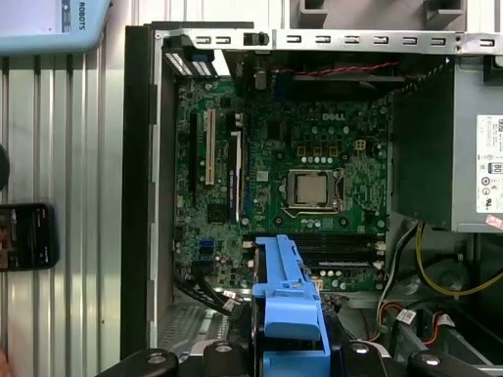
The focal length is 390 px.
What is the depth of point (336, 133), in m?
0.446
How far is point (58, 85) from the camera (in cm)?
46.6
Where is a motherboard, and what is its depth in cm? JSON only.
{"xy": [270, 164], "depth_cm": 44.6}
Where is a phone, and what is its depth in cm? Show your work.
Position in the image: (4, 237)
Endpoints: (0, 205), (3, 271)
Apparent span = √((3 − 0)² + (271 − 205)²) = 66 px
Actual span ≈ 7.8 cm
Distance = focal length × actual span ÷ apparent span = 390 × 7.8 ÷ 66 = 46.1 cm
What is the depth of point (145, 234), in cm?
29.2
